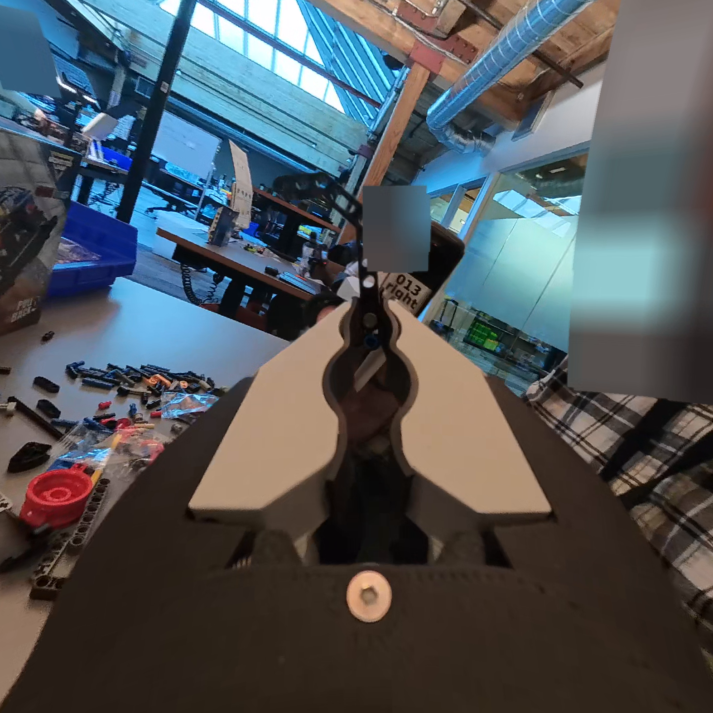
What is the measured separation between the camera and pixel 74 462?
257 millimetres

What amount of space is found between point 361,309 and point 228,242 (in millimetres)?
2091

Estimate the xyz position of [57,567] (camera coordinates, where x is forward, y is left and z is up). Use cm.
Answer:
(21.0, 16.1, -11.4)

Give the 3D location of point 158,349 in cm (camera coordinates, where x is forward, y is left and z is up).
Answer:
(48.2, 25.3, 1.0)

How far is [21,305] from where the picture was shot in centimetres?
38.0

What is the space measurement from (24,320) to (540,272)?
3.13 metres

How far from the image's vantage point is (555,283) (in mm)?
2676

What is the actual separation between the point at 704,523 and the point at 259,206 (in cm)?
309.4

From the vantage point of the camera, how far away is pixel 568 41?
10.132 ft

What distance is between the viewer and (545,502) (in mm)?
64

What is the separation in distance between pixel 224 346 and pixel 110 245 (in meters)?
0.25

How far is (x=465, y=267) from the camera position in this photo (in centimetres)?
443.9

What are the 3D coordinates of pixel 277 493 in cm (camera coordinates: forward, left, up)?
(6.8, 1.4, -2.5)

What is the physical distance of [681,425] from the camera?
0.823ft

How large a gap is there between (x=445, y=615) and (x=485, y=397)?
0.05 m

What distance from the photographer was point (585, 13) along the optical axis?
8.994 feet

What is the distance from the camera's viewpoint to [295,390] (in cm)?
9.1

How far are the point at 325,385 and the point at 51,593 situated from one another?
208 millimetres
